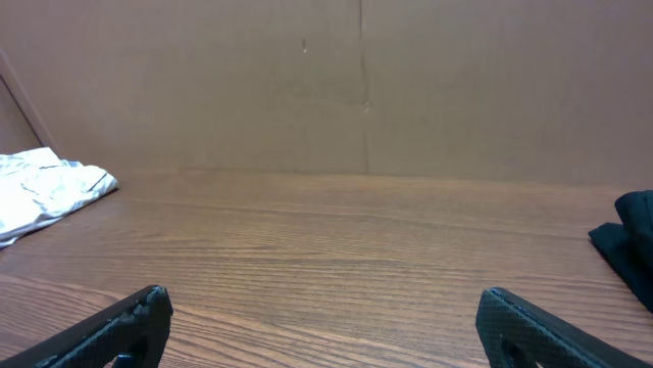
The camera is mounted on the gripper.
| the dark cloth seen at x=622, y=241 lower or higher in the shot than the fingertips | Higher. |
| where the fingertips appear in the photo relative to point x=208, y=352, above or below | Above. |
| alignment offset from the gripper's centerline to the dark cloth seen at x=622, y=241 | 33.3 centimeters right, 14.1 centimeters down. |
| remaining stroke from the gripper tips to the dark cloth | 23.6 centimeters. |
